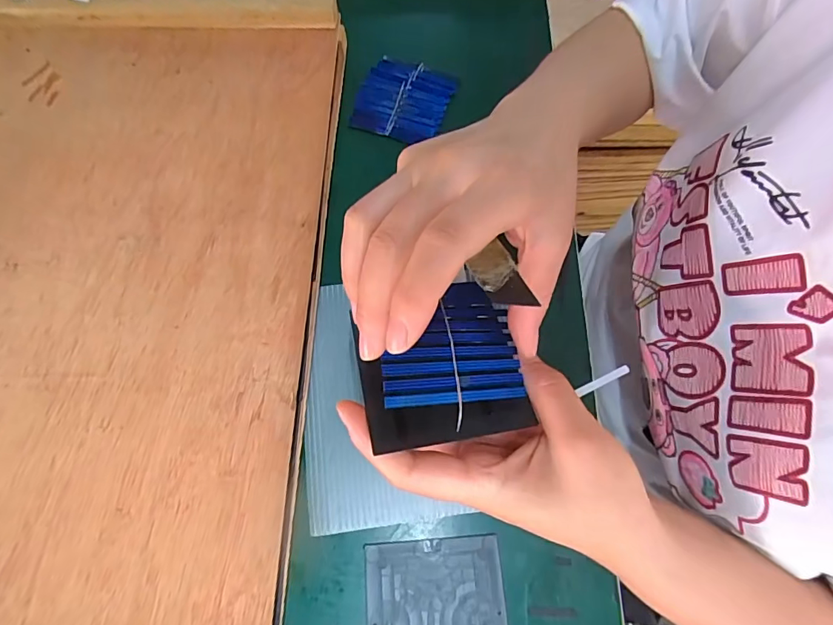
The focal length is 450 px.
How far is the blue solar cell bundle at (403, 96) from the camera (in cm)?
37.8
